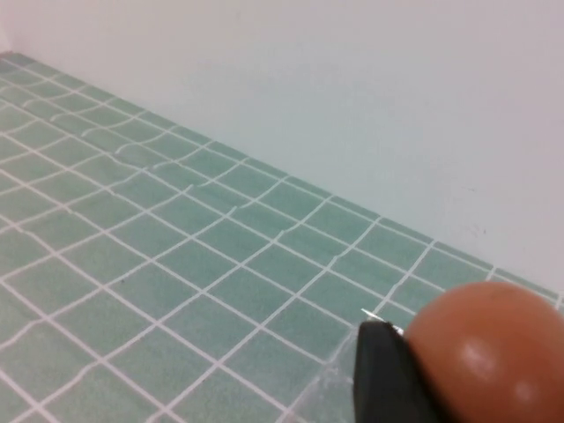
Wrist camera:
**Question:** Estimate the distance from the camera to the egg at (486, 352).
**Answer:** About 0.100 metres.

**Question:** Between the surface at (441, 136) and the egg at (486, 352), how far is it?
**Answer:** ~0.317 metres

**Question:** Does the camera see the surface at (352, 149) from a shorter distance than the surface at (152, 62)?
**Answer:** yes

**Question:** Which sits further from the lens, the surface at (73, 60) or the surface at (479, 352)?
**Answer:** The farther one is the surface at (73, 60).

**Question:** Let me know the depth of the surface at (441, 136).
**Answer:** It's about 0.394 metres away.

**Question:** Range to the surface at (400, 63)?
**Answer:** It's about 0.387 metres away.

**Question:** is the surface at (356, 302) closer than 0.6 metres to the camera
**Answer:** yes

